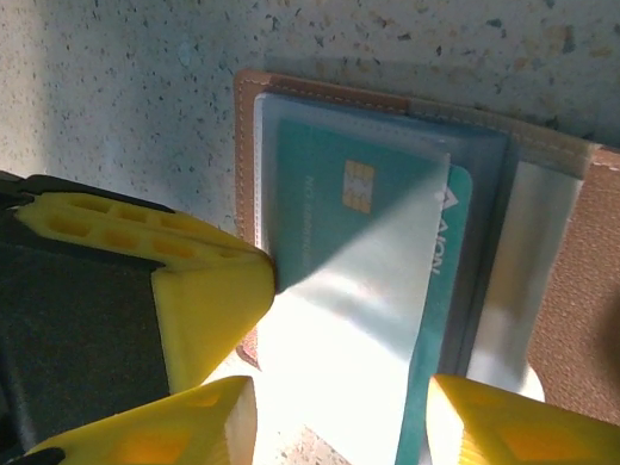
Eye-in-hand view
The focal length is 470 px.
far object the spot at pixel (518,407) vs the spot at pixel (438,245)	The spot at pixel (438,245)
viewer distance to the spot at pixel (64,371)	0.103 metres
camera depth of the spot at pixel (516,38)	0.086 metres
